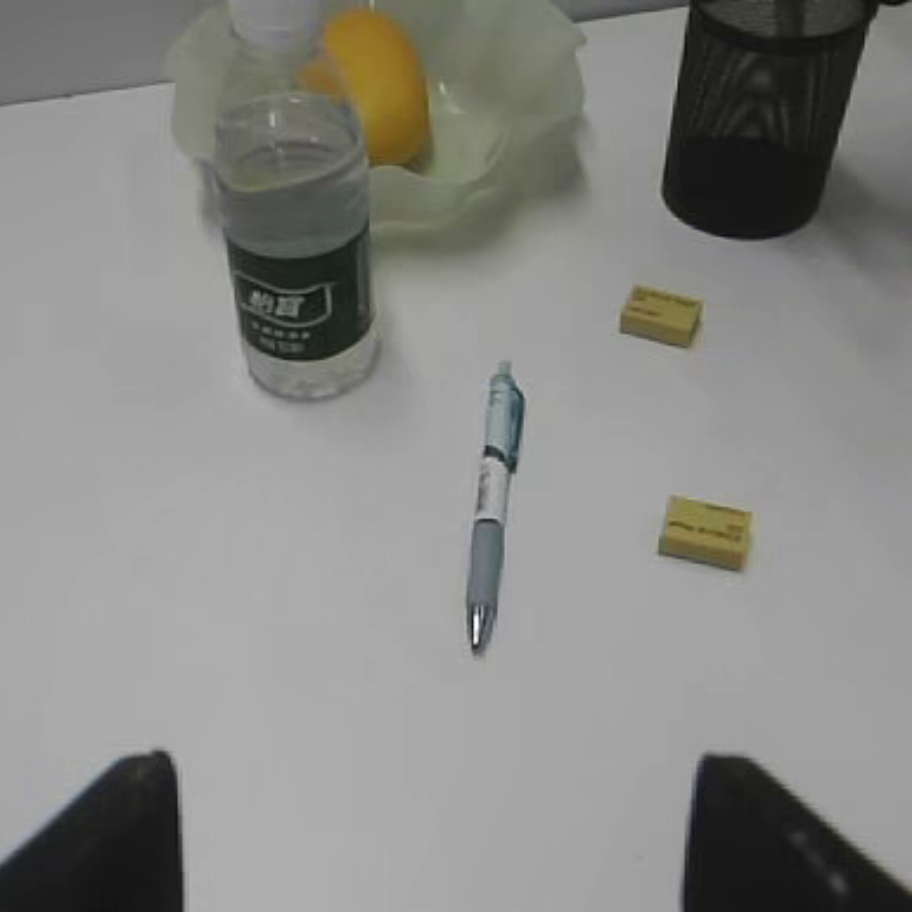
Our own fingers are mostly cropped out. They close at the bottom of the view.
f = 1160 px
1. From fingertips to the bottle, what's the distance? Reply in plain English.
Distance is 0.344 m.
2. The translucent blue pen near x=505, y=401: how far in front of the fingers, along the direction the hand points? Reply in plain English.
0.376 m from the fingertips.
3. Lateral offset, tool tip to the translucent blue pen? Reply in plain English.
Approximately 0.038 m right.
